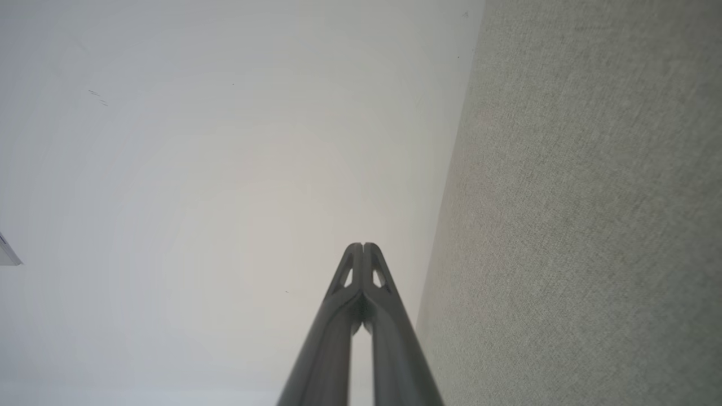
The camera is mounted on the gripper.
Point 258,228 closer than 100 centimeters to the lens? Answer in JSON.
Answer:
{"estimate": true}
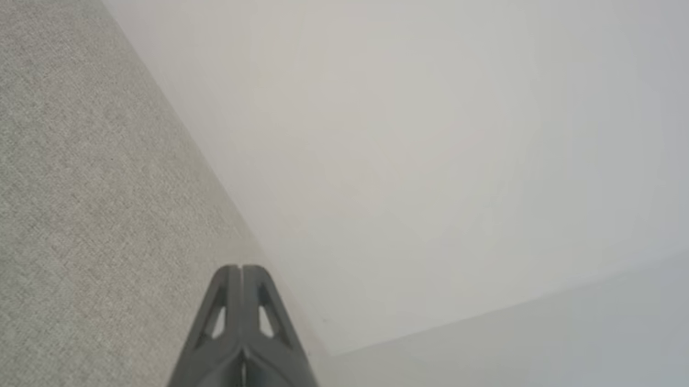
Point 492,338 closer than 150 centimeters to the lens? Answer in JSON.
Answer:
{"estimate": true}
